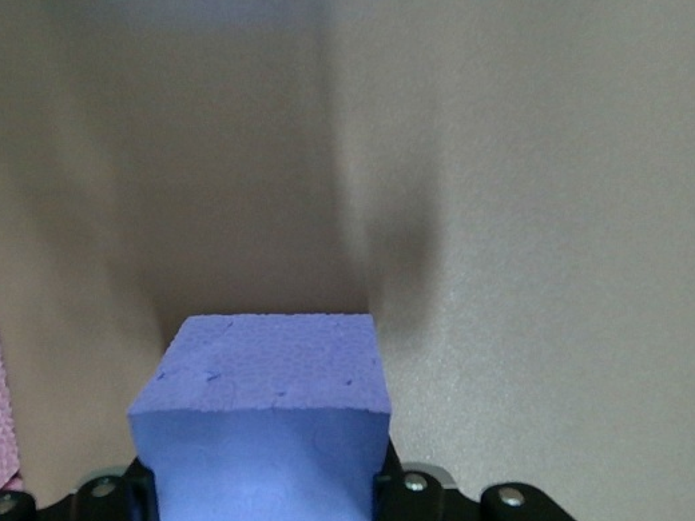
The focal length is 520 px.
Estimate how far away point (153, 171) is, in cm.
16.8
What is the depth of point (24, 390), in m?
0.188
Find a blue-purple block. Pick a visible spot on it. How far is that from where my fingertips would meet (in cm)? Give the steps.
Where the fingertips would meet: pixel (273, 432), depth ≈ 16.4 cm
Blue-purple block: pixel (258, 421), depth ≈ 11.5 cm
Ahead = object depth - fingertip depth = 11.5 - 16.4 = -4.9 cm
Right of the fingertips ≈ 0.0 cm
Down from the fingertips ≈ -2.0 cm
Distance = √(ahead² + right² + down²) = √((-4.9)² + 0.0² + (-2.0)²) = 5.3 cm
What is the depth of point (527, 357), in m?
0.173
